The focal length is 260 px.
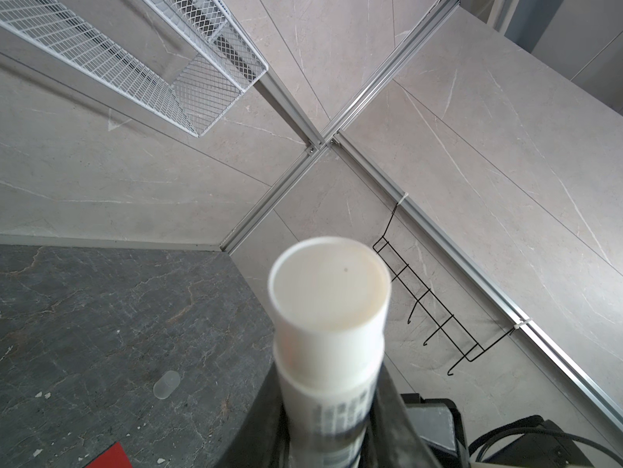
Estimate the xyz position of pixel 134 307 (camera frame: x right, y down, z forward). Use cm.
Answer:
(-29.7, 11.3, 46.7)

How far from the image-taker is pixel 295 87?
0.567 metres

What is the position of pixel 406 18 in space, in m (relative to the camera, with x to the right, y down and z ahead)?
(0.245, -0.518, 0.630)

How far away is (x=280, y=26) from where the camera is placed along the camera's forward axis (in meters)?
0.444

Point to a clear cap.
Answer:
[166,384]

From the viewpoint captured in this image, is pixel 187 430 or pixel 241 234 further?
pixel 241 234

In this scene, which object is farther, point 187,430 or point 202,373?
point 202,373

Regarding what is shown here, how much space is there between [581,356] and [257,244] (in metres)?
0.832

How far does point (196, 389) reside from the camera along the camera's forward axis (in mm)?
448

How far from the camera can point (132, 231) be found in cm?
56.7

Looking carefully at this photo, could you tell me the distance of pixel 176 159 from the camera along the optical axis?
0.511 m

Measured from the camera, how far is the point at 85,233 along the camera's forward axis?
49.8 cm

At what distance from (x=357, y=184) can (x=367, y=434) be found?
0.697 m

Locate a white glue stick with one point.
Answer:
(329, 308)

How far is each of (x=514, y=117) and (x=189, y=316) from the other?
85.9cm

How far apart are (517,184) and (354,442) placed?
2.410 ft

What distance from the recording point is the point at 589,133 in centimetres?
54.7

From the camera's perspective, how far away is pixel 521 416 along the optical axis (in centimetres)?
56.4

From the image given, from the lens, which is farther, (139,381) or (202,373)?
(202,373)
